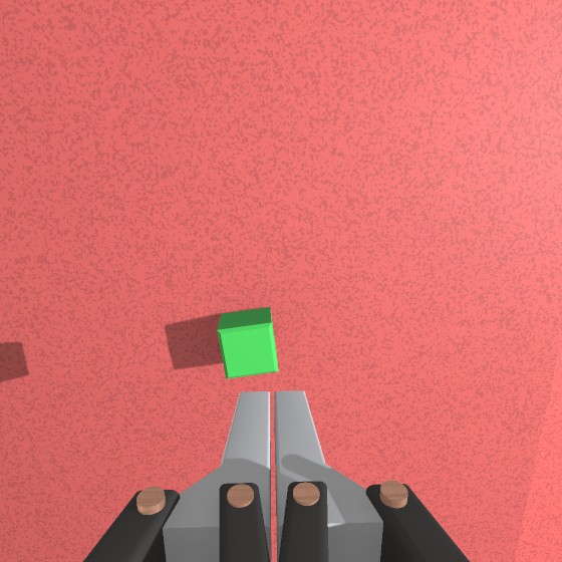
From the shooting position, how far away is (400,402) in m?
0.220

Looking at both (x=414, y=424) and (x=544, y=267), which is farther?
(x=414, y=424)

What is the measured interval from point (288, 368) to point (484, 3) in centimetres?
18.9

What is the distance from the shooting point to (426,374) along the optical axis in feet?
0.708

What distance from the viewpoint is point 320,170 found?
185 mm

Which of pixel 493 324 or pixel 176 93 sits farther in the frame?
pixel 493 324

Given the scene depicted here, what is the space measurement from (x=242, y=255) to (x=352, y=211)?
57 mm

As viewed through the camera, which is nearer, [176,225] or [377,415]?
[176,225]

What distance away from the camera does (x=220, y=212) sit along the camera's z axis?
0.615 feet

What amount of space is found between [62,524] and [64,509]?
11mm

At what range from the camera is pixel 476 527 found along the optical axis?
245mm

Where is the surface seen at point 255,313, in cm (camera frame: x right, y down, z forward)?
(-1.2, 1.6, 19.3)

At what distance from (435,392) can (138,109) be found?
205 millimetres

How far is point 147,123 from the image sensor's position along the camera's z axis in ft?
0.577

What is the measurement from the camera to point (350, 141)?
0.598 feet

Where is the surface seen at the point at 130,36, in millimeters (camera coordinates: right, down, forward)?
(-63, -102, 167)

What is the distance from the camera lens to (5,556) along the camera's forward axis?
23.2 cm

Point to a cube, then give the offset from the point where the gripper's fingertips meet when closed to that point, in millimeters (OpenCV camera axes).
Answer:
[247, 342], offset (-13, -9, 73)
